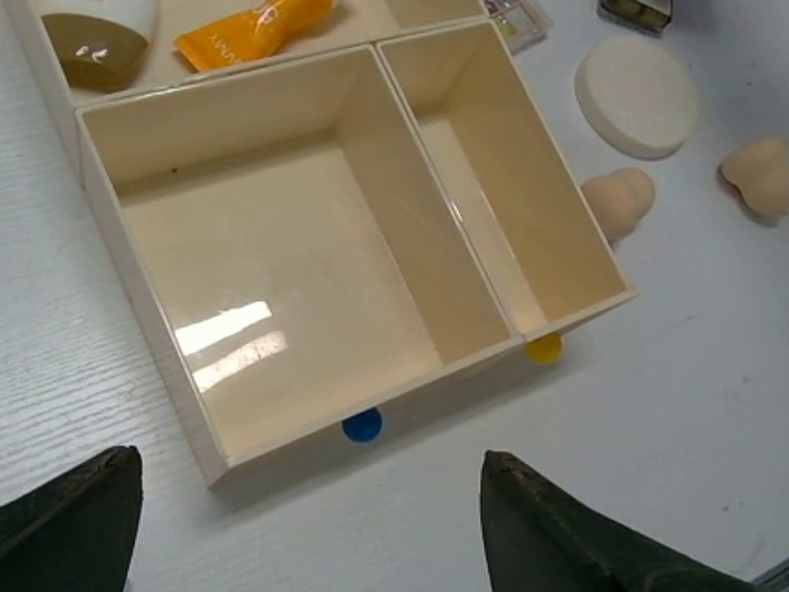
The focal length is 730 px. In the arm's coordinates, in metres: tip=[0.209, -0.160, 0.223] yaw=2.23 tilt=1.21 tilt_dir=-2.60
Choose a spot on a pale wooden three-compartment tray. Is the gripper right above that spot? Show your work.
Pale wooden three-compartment tray: pixel (340, 219)
Going straight down, the gripper lands at: (190, 548)
Error right in the image ~ 0.070 m
Error up in the image ~ 0.181 m
Image right, in the arm's axes = (cos(yaw), sin(yaw)) = (cos(2.23), sin(2.23)) = (-0.612, 0.790)
Image up, in the arm's axes = (-sin(yaw), cos(yaw)) = (-0.790, -0.612)
Move = error right * image right + error up * image up = 0.070 * (-0.612, 0.790) + 0.181 * (-0.790, -0.612) = (-0.186, -0.055) m
Target = tip + move = (0.209, -0.160) + (-0.186, -0.055) = (0.023, -0.215) m
Distance to move = sqrt((-0.186)**2 + (-0.055)**2) = 0.194 m
Lined up (within 0.02 m)? 0.194 >= 0.02, so no
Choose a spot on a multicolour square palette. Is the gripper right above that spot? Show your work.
Multicolour square palette: pixel (514, 10)
Going straight down, the gripper lands at: (190, 548)
Error right in the image ~ 0.189 m
Error up in the image ~ 0.355 m
Image right, in the arm's axes = (cos(yaw), sin(yaw)) = (cos(2.23), sin(2.23)) = (-0.612, 0.790)
Image up, in the arm's axes = (-sin(yaw), cos(yaw)) = (-0.790, -0.612)
Move = error right * image right + error up * image up = 0.189 * (-0.612, 0.790) + 0.355 * (-0.790, -0.612) = (-0.396, -0.068) m
Target = tip + move = (0.209, -0.160) + (-0.396, -0.068) = (-0.187, -0.228) m
Distance to move = sqrt((-0.396)**2 + (-0.068)**2) = 0.402 m
Lined up (within 0.02 m)? 0.402 >= 0.02, so no
